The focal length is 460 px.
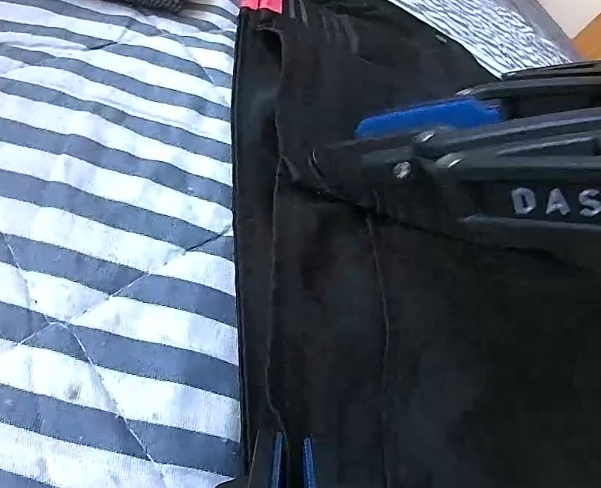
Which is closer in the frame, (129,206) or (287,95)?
(129,206)

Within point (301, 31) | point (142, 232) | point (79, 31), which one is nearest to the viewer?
point (142, 232)

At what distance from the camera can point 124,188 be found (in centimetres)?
14.5

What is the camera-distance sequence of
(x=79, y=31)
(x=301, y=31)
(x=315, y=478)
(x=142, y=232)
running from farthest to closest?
(x=301, y=31), (x=79, y=31), (x=142, y=232), (x=315, y=478)

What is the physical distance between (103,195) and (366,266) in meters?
0.096

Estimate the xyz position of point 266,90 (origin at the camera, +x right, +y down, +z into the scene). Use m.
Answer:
(-0.015, -0.069, 0.198)

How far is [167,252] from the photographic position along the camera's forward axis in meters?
0.140

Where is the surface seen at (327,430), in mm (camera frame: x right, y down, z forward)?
(8, 55, 129)

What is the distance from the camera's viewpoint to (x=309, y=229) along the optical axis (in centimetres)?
16.7

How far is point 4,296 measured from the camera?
0.109 metres

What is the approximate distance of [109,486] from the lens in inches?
3.77

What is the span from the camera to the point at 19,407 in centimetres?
9.6

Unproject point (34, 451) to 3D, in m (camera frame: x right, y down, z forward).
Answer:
(-0.066, 0.049, 0.092)

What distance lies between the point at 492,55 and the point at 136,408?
0.527m

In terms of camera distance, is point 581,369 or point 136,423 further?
point 581,369

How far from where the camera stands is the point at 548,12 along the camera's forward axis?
154.1cm

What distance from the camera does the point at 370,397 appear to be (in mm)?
142

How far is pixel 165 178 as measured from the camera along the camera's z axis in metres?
0.155

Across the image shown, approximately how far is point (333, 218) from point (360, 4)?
8.52 inches

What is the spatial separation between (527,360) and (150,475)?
161 mm

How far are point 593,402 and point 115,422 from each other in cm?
21.4

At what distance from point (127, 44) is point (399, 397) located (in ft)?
0.608
